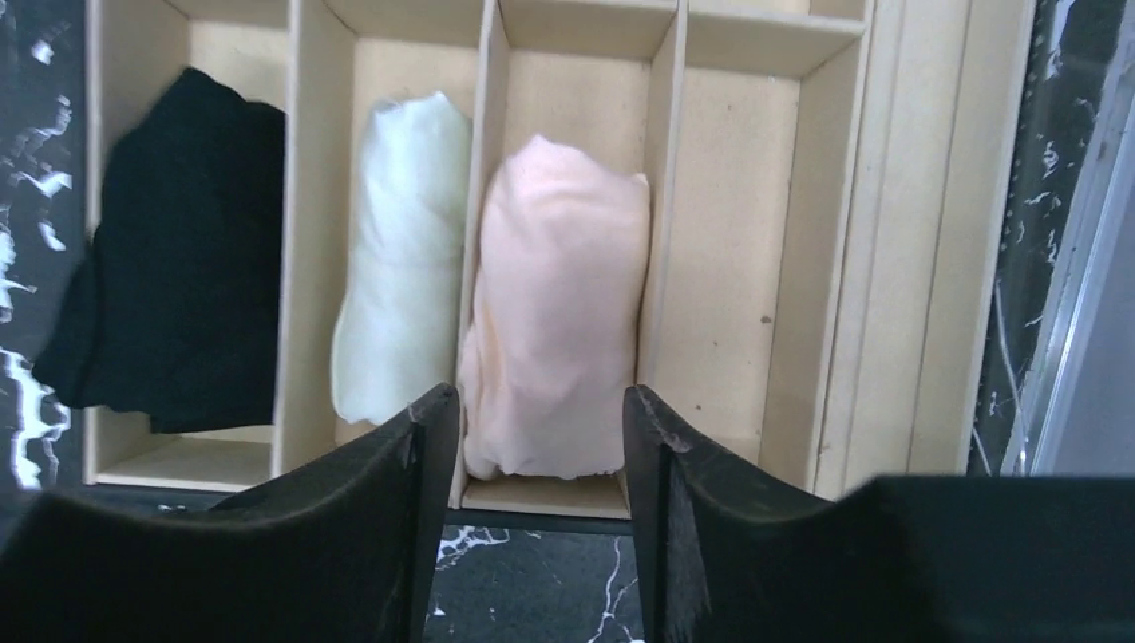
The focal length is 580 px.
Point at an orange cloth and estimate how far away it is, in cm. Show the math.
Position in the image: (545, 371)
Edge pixels: (533, 474), (574, 148)
Size in pixels = sqrt((574 - 533)**2 + (474 - 148)**2) = 329 px
Real size ~ 10.3 cm
Distance = focal length * real size / size in pixels = 580 * 10.3 / 329 = 18.2 cm
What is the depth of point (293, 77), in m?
0.17
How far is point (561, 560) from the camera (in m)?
0.24
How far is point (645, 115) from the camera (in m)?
0.22
